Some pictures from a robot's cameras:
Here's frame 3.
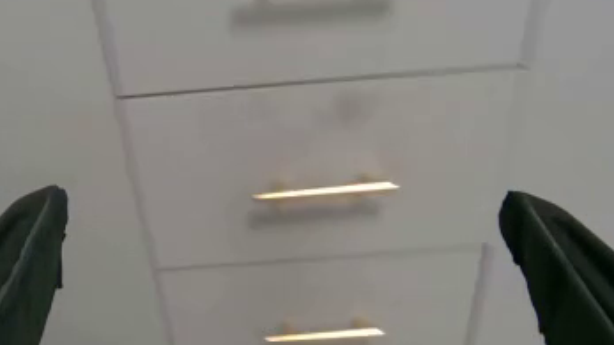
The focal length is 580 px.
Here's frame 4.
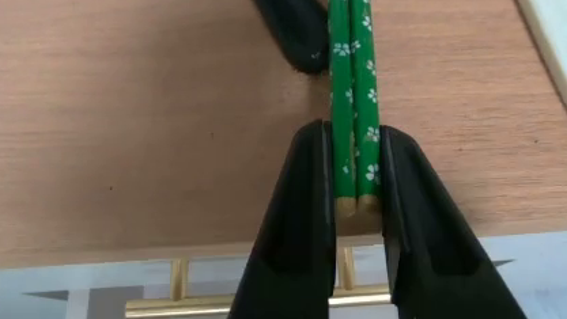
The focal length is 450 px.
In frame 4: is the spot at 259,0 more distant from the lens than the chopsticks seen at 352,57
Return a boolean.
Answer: true
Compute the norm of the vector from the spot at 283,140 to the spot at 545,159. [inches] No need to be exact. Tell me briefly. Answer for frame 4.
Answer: Straight line: 4 in.
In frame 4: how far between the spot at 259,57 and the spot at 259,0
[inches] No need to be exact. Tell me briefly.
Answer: I'd say 1 in.
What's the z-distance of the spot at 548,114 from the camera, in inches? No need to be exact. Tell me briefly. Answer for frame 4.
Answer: It's about 7 in away.
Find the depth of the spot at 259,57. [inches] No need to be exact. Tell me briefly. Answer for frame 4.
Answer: Depth: 7 in.
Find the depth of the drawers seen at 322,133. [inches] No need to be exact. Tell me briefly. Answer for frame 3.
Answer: The drawers seen at 322,133 sits about 26 in away.
